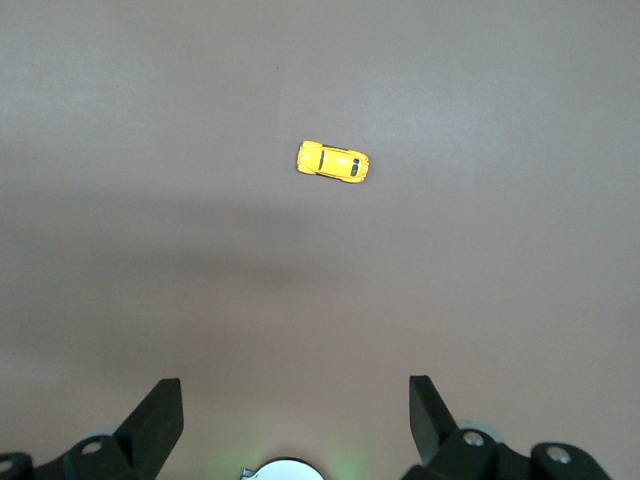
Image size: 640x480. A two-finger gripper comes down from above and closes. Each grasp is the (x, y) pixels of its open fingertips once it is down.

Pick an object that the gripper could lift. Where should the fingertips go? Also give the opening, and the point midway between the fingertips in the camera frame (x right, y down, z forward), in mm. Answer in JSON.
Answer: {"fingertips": [[329, 183], [337, 142]], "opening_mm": 61, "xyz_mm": [16, -116, 572]}

